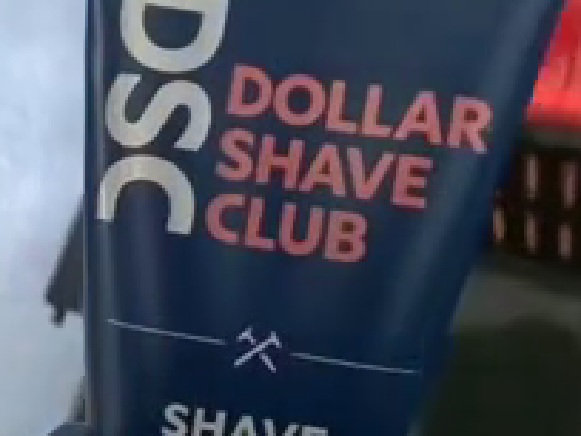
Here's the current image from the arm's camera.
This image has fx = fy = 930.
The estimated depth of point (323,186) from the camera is 87 mm.
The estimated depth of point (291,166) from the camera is 86 mm.
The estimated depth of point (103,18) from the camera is 88 mm.
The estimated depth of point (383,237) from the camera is 88 mm.
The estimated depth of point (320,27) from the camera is 86 mm.
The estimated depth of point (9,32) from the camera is 1345 mm.
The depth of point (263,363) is 87 mm.
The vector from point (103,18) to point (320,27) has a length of 20 mm.
